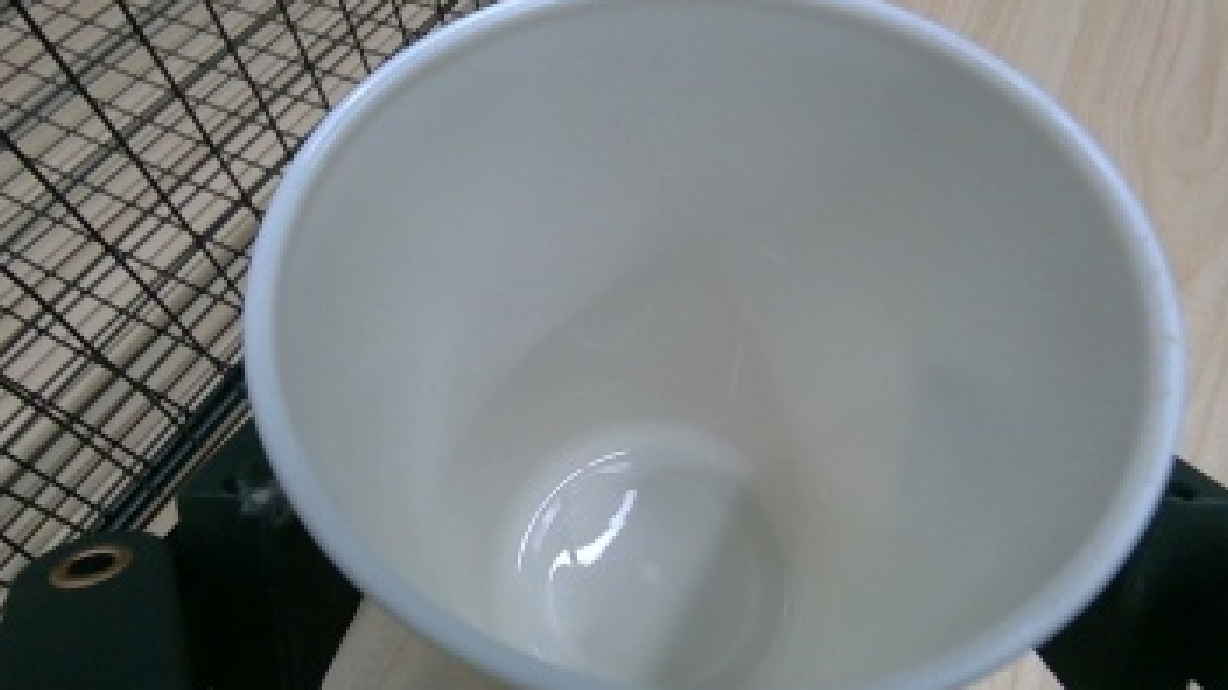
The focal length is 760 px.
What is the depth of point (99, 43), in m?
0.248
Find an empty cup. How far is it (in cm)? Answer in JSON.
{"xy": [711, 359], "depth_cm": 10.7}
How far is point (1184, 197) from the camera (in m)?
0.195
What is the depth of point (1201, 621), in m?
0.068
